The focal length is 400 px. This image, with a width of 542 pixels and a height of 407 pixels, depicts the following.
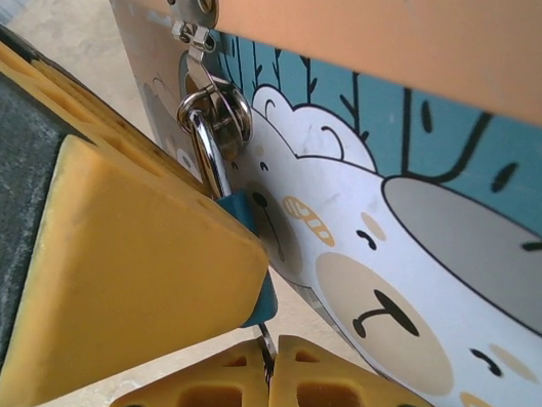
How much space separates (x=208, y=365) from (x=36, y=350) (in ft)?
0.114

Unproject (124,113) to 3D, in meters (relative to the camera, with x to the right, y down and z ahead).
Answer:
(-0.111, -0.068, 0.306)

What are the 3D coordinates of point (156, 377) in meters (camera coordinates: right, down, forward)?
(-0.057, 0.086, 0.196)

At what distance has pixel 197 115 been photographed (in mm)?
90

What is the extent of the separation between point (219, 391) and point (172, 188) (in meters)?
0.039

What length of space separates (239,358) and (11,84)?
6.2 centimetres

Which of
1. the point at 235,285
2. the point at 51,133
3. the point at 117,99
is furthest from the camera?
the point at 117,99

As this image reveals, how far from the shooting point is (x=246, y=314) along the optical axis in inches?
2.95

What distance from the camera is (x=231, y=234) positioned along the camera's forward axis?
66 mm

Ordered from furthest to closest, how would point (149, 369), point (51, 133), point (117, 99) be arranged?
point (117, 99) → point (149, 369) → point (51, 133)

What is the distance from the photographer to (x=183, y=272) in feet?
0.204

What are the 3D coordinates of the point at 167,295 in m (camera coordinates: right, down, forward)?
(-0.016, 0.014, 0.061)

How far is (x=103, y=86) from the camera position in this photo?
33.5 cm

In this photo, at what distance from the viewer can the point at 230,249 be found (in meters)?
0.067

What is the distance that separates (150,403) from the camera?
2.53 inches

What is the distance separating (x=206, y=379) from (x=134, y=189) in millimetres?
40

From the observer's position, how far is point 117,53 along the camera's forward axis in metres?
0.350

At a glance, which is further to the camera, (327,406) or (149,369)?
(149,369)

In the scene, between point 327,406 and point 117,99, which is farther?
point 117,99

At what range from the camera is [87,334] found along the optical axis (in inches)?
2.14

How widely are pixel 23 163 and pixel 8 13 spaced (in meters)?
0.640

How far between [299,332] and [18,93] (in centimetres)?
15.2
